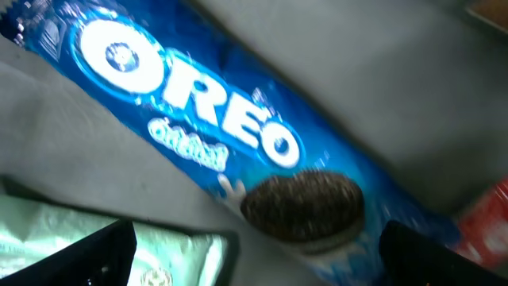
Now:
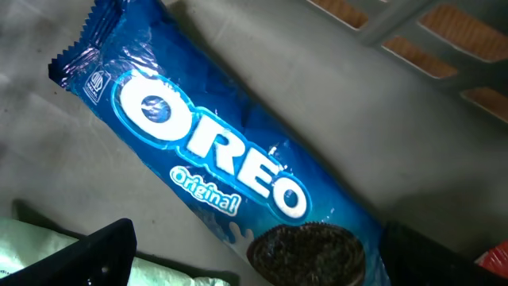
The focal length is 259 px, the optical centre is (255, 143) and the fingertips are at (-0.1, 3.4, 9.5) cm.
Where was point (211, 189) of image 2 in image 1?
[194, 143]
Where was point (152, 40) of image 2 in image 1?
out of view
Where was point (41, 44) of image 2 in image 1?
out of view
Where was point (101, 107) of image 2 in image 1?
[63, 62]
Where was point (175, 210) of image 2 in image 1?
[162, 171]
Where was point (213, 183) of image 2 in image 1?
[196, 136]
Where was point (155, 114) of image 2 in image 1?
[122, 62]
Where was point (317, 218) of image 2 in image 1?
[311, 166]
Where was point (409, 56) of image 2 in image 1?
out of view
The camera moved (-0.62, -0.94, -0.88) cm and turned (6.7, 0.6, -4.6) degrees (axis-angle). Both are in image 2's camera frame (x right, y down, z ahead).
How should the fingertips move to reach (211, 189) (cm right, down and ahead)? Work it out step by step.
Match in image 1: (194, 143)
Lens distortion: small
Corrected for the turn = (194, 143) rotated by (-6.7, -0.6, 4.6) degrees = (190, 168)
Parallax in x = 190 − 211 = -21 px
Pixels from centre = 190 − 255 = -65 px
Depth = (focal length × move right − pixels from centre × move ahead) ÷ parallax = (259 × (-0.62) − (-65) × (-0.88)) ÷ (-21) = (-160.58 − 57.2) ÷ (-21) = -217.78 ÷ (-21) = 10.4 cm
Right of the camera = (x − centre x) × depth ÷ focal length = (211 − 255) × 10.4 ÷ 259 = -1.8 cm
Down from the camera = (y − centre y) × depth ÷ focal length = (189 − 143) × 10.4 ÷ 259 = 1.8 cm
From the fingertips = (right, down, depth) − fingertips = (-1.8, 1.8, 10.4) − (-0.1, 3.4, 9.5) = (-1.7, -1.6, 0.9) cm
Would closing now pinch that exact spot? maybe
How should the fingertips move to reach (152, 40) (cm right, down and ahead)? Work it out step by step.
Match in image 1: out of view, so can't triangulate
Estimated depth ≈ 9.9 cm
Right of the camera = (x − centre x) × depth ÷ focal length = (152 − 255) × 9.9 ÷ 259 = -3.9 cm
Down from the camera = (y − centre y) × depth ÷ focal length = (40 − 143) × 9.9 ÷ 259 = -3.9 cm
From the fingertips = (right, down, depth) − fingertips = (-3.9, -3.9, 9.9) − (-0.1, 3.4, 9.5) = (-3.8, -7.3, 0.4) cm
Would closing now pinch that exact spot? no
